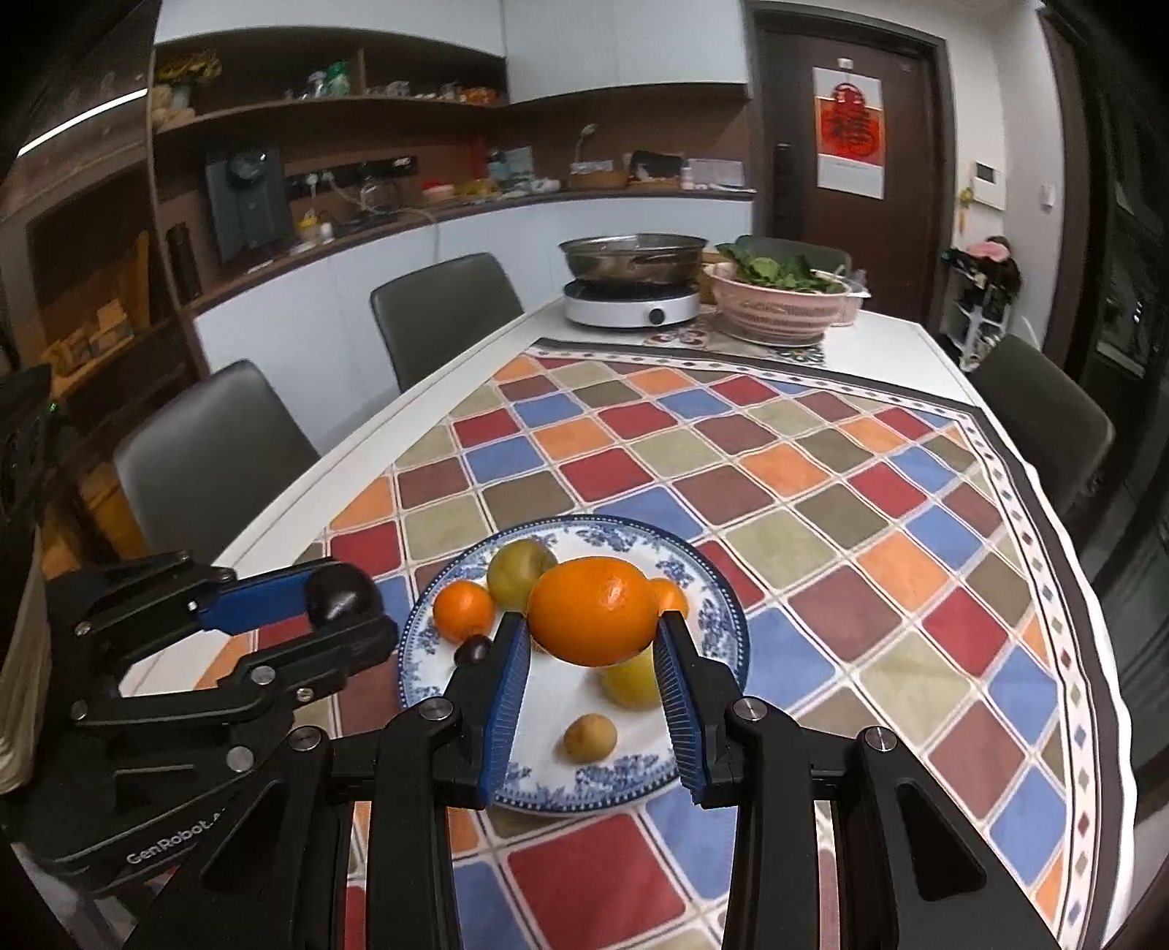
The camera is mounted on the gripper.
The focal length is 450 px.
**If the big yellow-green fruit near x=517, y=565 and the orange near x=590, y=608 swapped places, would the big yellow-green fruit near x=517, y=565 end up closer to the camera than it is now?**
yes

**If a torch held at the camera lights two identical objects, which ends up lit more strongly, the orange near x=590, y=608 or the big yellow-green fruit near x=517, y=565?**
the orange

